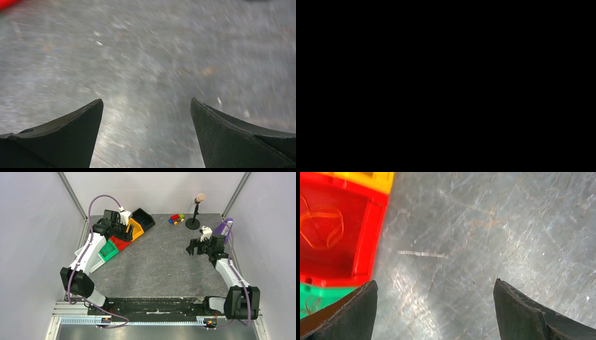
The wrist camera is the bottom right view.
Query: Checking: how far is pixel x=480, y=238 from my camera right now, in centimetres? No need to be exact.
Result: About 37 centimetres from the camera.
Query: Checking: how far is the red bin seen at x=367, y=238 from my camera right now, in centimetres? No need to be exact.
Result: About 31 centimetres from the camera.
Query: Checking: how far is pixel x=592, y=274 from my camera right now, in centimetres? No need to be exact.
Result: About 39 centimetres from the camera.
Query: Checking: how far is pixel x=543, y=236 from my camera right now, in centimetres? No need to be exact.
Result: About 37 centimetres from the camera.
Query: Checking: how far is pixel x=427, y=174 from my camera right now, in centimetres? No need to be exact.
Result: About 35 centimetres from the camera.
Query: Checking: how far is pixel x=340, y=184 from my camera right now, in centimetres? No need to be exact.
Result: About 27 centimetres from the camera.
